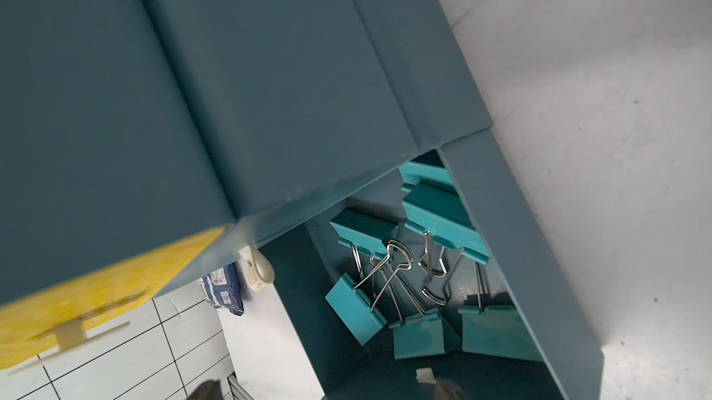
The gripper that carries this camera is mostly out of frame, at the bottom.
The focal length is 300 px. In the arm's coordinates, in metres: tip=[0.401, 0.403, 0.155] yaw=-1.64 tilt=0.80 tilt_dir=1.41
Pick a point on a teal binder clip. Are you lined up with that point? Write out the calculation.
Teal binder clip: at (496, 334)
Spot straight below the gripper: (475, 266)
Offset right in the picture ≈ 0.016 m
Offset up in the picture ≈ -0.039 m
Picture right, in the arm's axes = (cos(yaw), sin(yaw)) = (cos(-1.64), sin(-1.64)) = (-0.069, -0.998)
Picture up, in the arm's axes = (-sin(yaw), cos(yaw)) = (0.998, -0.069)
Move = offset right × picture right + offset up × picture up = 0.016 × (-0.069, -0.998) + (-0.039) × (0.998, -0.069) = (-0.040, -0.013) m
Goal = tip + move = (0.401, 0.403) + (-0.040, -0.013) = (0.361, 0.390) m
Length of the move = √((-0.040)² + (-0.013)²) = 0.042 m
Lined up (within 0.02 m)? 0.042 ≥ 0.02, so no
